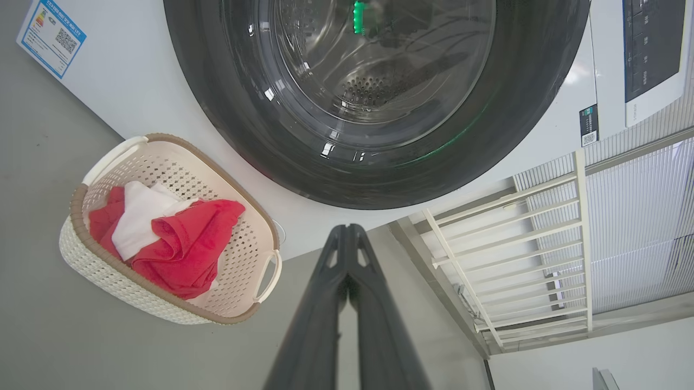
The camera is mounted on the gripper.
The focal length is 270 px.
Estimate the distance that separates the cream basket @ (109, 271) and the washing machine @ (135, 91).
0.299 metres
How far is the white railing @ (515, 244) from where the picture was taken?
1.749 metres
camera to the spot at pixel (155, 362) distance pls
0.420 metres
Compare the washing machine @ (135, 91) with the cream basket @ (109, 271): which one is closer to the camera?
The cream basket
In this image, which is closer: the spot at pixel (280, 94) or the spot at pixel (426, 306)?
The spot at pixel (280, 94)
In terms of depth, which comes first from the camera: the spot at pixel (449, 272) or the spot at pixel (167, 305)?
The spot at pixel (167, 305)
What's the difference between how far the spot at pixel (524, 306) is and how far the spot at pixel (577, 76) is from the camera?
1.738 metres
Distance of the white railing @ (515, 244) relative to the spot at pixel (155, 362)?
1.952 metres
